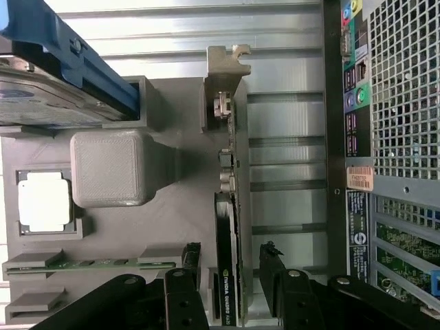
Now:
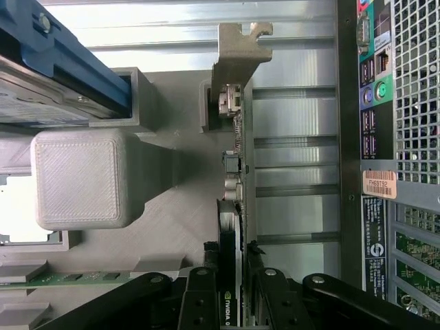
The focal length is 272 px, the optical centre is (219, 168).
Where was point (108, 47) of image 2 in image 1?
[116, 56]
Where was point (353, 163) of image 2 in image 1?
[339, 160]
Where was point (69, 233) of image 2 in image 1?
[83, 223]
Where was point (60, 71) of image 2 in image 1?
[86, 82]
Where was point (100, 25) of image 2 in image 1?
[110, 36]
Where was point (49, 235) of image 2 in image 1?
[65, 225]
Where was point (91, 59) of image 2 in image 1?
[108, 70]
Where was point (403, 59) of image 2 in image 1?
[377, 69]
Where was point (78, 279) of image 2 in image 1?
[91, 264]
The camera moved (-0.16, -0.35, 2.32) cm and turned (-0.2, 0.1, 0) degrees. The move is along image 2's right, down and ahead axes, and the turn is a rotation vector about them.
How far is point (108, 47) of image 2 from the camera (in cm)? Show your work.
Same point in image 1: (116, 56)
Lens distortion: small
Corrected for the turn = (116, 56) rotated by (0.2, -0.1, 0) degrees = (115, 55)
Shift in y = 55 - 47 = 8 px, too small to triangulate
Depth ≈ 21.9 cm
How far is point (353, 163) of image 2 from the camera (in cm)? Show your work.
Same point in image 1: (339, 160)
Lens distortion: small
Corrected for the turn = (339, 160) rotated by (0.2, -0.1, 0) degrees = (338, 159)
Shift in x = 338 - 353 = -15 px
Pixels from centre = 338 - 219 = 119 px
Depth = (focal length × move right - pixels from centre × move ahead) / shift = (272 × (-0.16) - 119 × 2.32) / (-15) = (-43.52 - 276.08) / (-15) = -319.6 / (-15) = 21.3 cm
